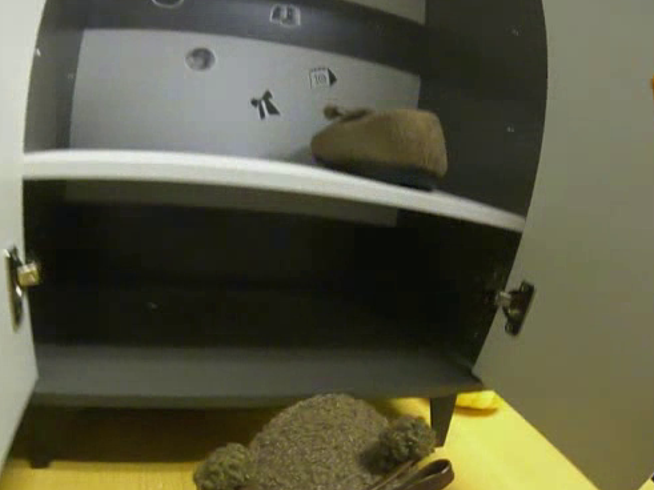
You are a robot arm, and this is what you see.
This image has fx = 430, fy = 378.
What is the direct line distance between the spot at column 99, row 241 and the spot at column 8, row 88? [mm] A rough figure will do. 376
How far away does the spot at column 220, row 48 sit from the point where this was shot? [mm] A rough figure will do. 504
How far away from the viewer does the spot at column 529, row 277 sit? [mm] A rough figure will do. 400
